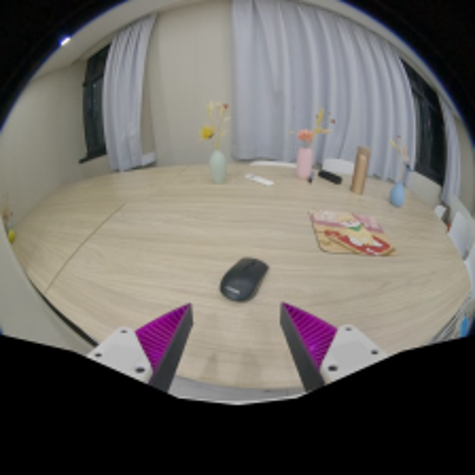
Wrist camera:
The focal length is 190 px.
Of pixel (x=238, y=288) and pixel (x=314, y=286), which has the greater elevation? It's pixel (x=238, y=288).
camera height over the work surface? The camera is at 0.27 metres.
